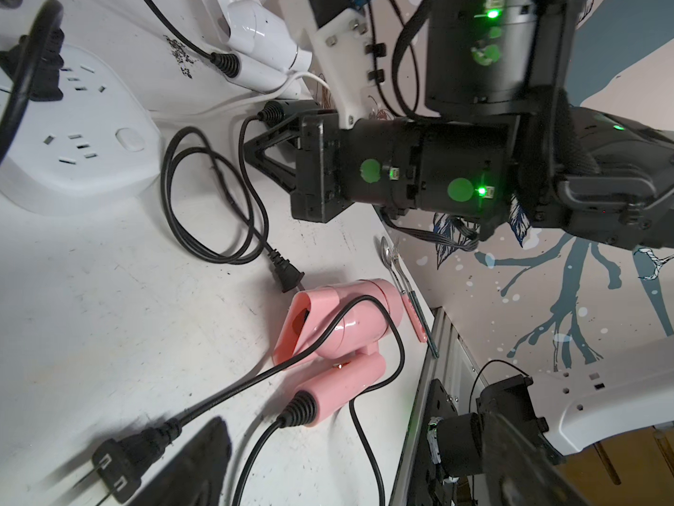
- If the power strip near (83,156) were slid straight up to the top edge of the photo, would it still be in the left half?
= yes
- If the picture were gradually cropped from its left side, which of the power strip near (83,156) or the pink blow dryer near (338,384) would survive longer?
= the pink blow dryer
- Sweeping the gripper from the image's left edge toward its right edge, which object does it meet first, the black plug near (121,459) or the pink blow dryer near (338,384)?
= the black plug
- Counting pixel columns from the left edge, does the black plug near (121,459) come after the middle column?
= no
